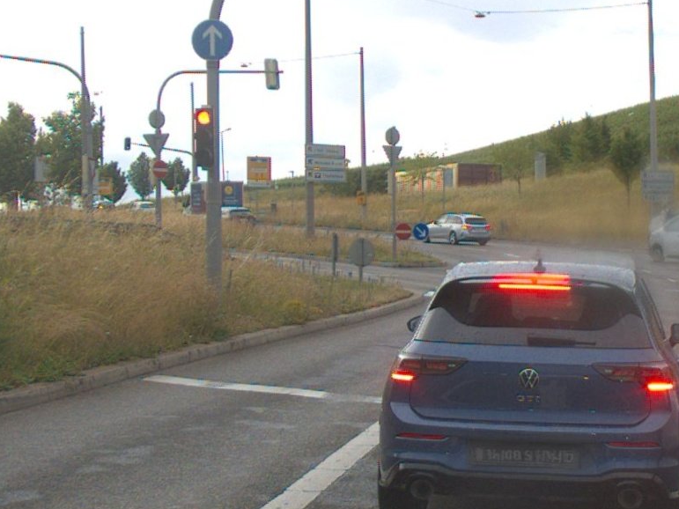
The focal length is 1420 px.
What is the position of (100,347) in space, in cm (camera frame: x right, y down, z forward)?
(-242, 91, 1508)

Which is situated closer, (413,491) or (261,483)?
(413,491)

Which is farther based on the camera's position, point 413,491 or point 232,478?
point 232,478

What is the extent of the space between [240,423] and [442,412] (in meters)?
4.93

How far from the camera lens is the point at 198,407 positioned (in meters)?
13.3

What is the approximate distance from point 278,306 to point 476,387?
15.6 m

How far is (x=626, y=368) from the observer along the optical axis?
7419 millimetres

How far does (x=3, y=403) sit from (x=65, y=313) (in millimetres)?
2477

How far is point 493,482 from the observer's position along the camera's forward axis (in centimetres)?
738

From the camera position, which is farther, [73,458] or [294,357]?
[294,357]

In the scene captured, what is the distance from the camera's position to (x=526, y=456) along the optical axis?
24.4 ft

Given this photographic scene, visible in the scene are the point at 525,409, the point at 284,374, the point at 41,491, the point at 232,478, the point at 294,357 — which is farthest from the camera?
the point at 294,357

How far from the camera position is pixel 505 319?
7540 mm

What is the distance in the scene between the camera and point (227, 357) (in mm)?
18251

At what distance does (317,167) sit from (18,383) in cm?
4854

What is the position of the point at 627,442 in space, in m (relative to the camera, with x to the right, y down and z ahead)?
(1.50, 0.94, 7.30)

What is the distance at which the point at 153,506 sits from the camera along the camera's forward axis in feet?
28.6

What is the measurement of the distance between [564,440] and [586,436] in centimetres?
12

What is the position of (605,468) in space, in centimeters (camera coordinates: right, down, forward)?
(138, 106, 732)

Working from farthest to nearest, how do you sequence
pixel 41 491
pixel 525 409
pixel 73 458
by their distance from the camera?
pixel 73 458
pixel 41 491
pixel 525 409

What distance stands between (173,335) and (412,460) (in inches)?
426

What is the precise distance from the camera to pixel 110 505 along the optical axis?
865 centimetres

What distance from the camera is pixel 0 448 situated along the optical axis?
1086cm
